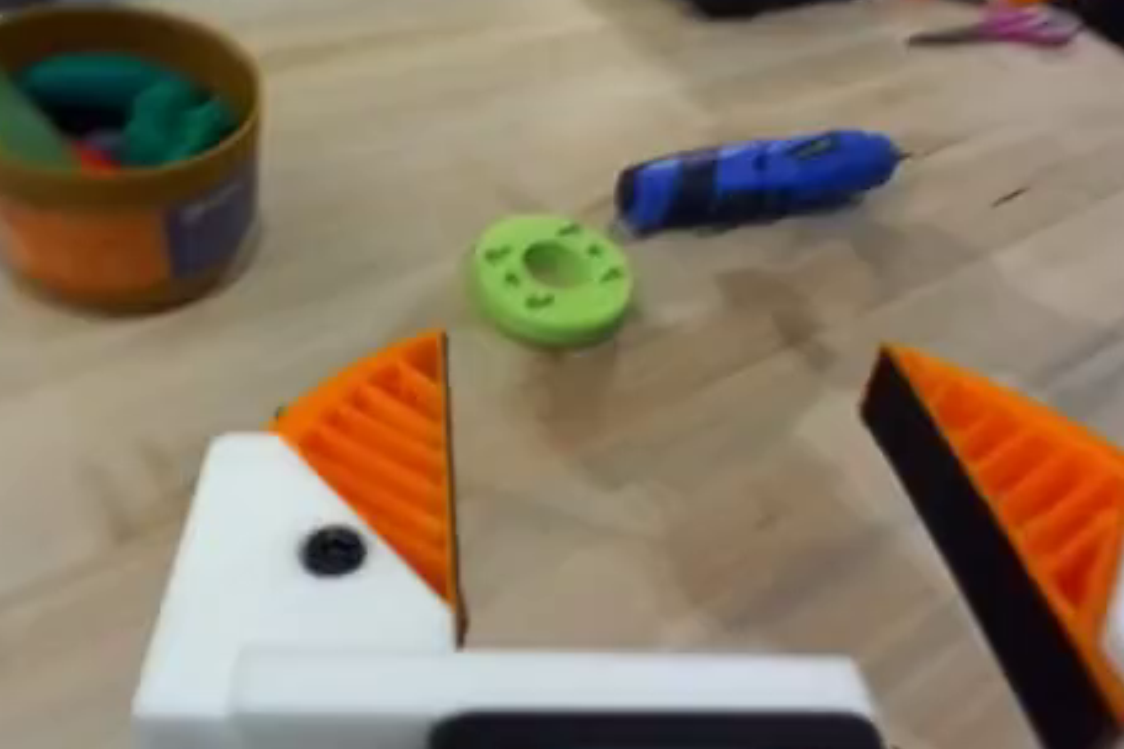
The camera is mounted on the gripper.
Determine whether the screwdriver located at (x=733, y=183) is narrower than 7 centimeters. Yep
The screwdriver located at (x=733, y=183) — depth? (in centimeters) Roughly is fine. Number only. 54
